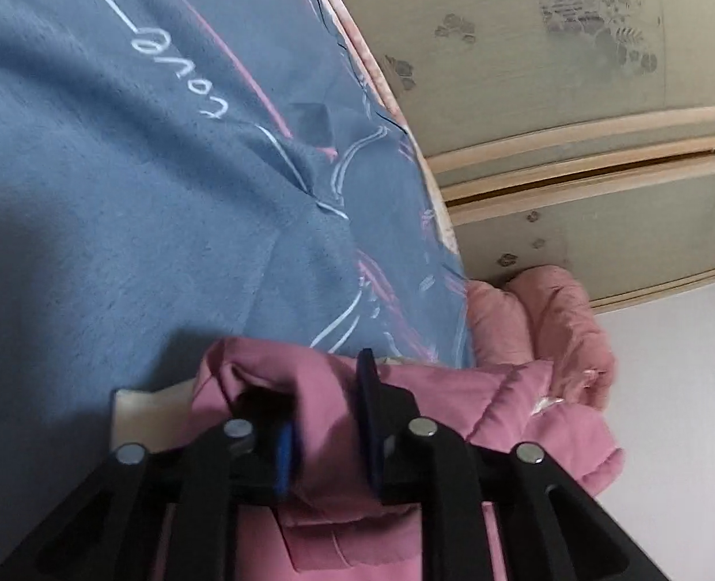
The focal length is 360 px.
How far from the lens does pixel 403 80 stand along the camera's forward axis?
0.676 metres

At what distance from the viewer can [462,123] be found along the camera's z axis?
0.762 meters

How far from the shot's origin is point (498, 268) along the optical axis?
125.1cm

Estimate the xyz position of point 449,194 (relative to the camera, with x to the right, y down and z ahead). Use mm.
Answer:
(274, -280, 998)

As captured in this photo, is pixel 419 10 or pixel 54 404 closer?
pixel 54 404

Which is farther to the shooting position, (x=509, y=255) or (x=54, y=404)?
(x=509, y=255)

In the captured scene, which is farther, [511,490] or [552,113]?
[552,113]

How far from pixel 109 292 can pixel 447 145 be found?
0.868m

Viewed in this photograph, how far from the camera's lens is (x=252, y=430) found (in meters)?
0.073

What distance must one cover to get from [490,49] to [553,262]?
86.1cm

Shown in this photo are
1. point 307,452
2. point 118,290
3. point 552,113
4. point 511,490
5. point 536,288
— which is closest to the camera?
point 511,490

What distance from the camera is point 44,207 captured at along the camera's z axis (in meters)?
0.075

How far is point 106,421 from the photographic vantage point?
0.298ft

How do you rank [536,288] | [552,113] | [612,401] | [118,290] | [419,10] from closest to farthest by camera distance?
[118,290] → [419,10] → [552,113] → [536,288] → [612,401]

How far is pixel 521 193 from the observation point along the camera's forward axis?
0.961 meters

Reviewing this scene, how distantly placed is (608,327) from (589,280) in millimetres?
355

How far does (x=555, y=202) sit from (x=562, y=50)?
1.619ft

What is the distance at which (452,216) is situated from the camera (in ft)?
3.423

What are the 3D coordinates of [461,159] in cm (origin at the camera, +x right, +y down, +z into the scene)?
(27.3, -33.4, 84.6)

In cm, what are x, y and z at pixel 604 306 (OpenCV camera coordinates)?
(121.6, 9.4, 143.1)

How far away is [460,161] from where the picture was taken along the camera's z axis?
33.52 inches

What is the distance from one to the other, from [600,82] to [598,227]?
0.562 meters

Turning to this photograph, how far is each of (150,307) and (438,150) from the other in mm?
855
